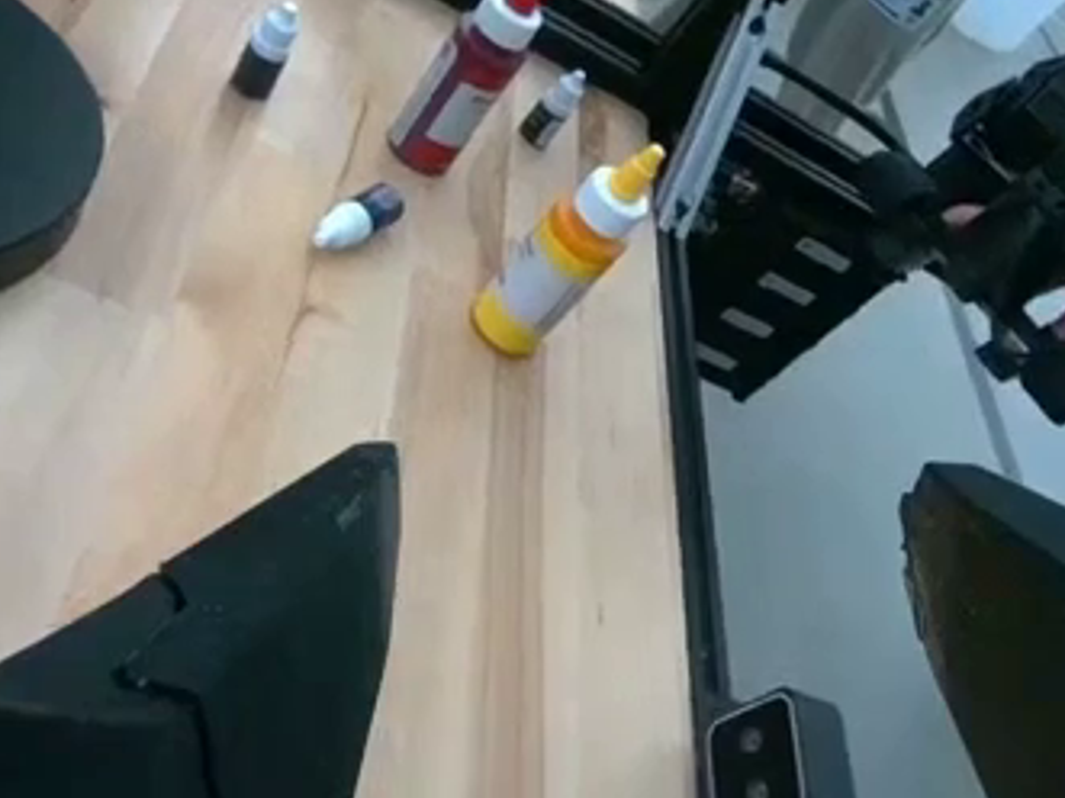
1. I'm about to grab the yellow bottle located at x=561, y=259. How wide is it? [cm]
I'd put it at 3.3 cm.
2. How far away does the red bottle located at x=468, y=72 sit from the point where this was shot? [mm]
About 469 mm from the camera.
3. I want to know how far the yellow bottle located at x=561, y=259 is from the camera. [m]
It's 0.429 m away.
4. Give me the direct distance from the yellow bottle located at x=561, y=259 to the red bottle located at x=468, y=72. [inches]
They're about 4.1 in apart.
